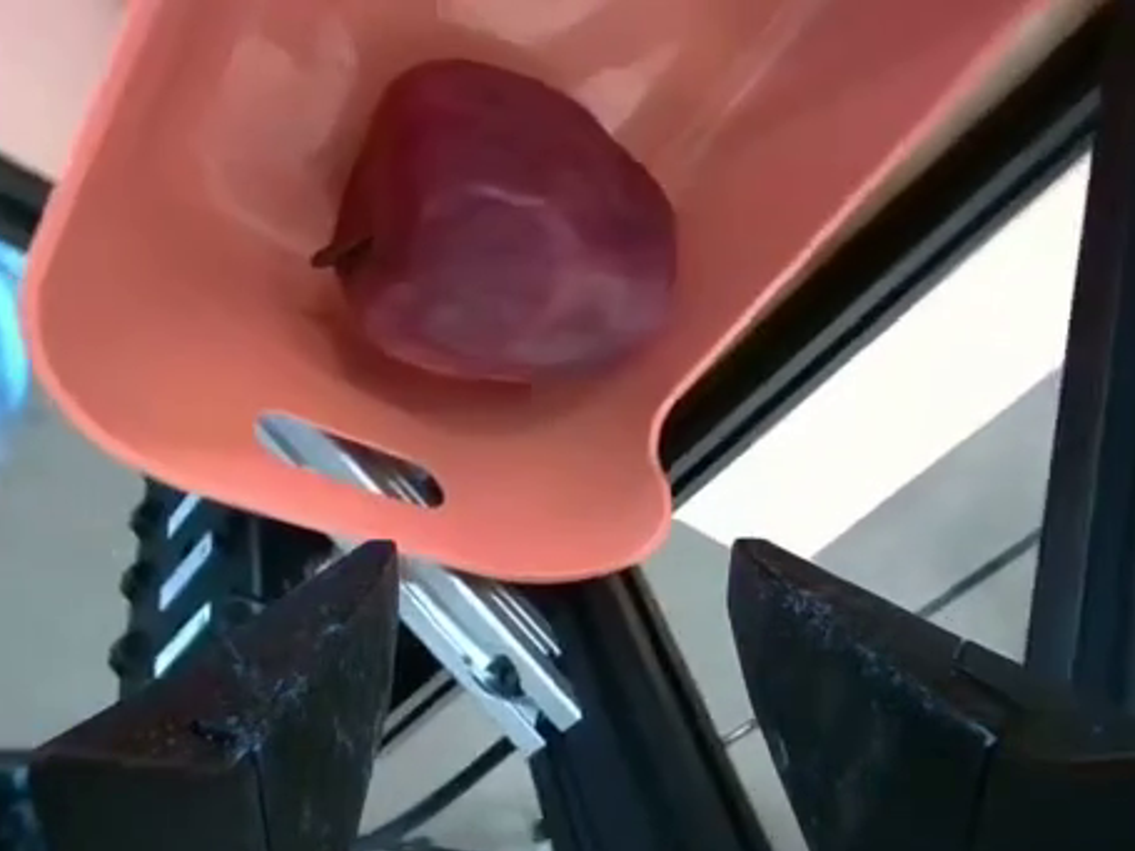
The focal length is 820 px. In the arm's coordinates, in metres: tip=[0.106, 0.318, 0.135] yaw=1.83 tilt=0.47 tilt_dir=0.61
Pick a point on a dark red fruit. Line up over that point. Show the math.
Dark red fruit: pixel (500, 225)
Spot straight below the gripper: (494, 262)
Gap right in the picture ≈ 0.002 m
Gap up in the picture ≈ 0.006 m
Picture right, in the arm's axes = (cos(yaw), sin(yaw)) = (cos(1.83), sin(1.83)) = (-0.256, 0.967)
Picture up, in the arm's axes = (-sin(yaw), cos(yaw)) = (-0.967, -0.256)
Move = gap right × picture right + gap up × picture up = 0.002 × (-0.256, 0.967) + 0.006 × (-0.967, -0.256) = (-0.006, 0.000) m
Target = tip + move = (0.106, 0.318) + (-0.006, 0.000) = (0.100, 0.318) m
Length of the move = √((-0.006)² + 0.000²) = 0.006 m
Lined up before the move (within 0.02 m)? 0.006 < 0.02, so yes
